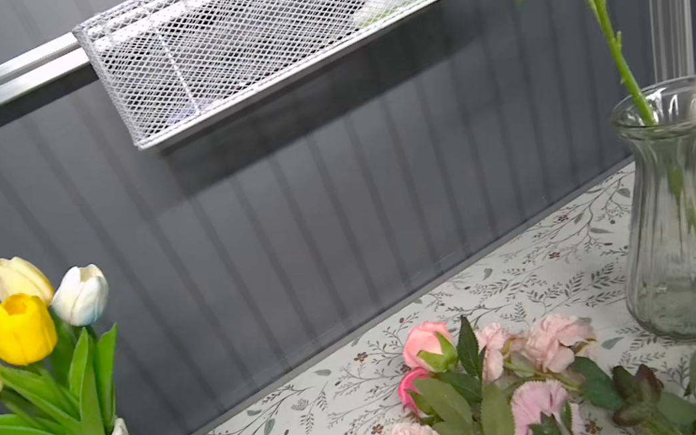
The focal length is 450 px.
Input: What's the camera's distance to point [530, 192], in millimetres? No need to be exact. Write numbers in words.
Output: seven hundred fifty millimetres
Input: How far back from the lens is point [372, 15], in millimetres? No need to be exact. Write numbers in words.
Output: four hundred ninety millimetres
Input: What distance separates point [239, 417] from the camera, in millimetres? No need to be exact. Write numbers in words.
Output: five hundred ninety-two millimetres
Input: What's the range from the camera to point [11, 175], in millimetres? No need to be exact. Write numbers in words.
Output: four hundred ninety-seven millimetres
Input: What is the range offset of point [380, 238] behind point [7, 88], in millimetres? No need to be exact. Write numbers in words.
Output: two hundred seven millimetres
Input: Depth reading at point [378, 25], in millimetres? No need to be exact. Write numbers in words.
Output: four hundred eighty-one millimetres
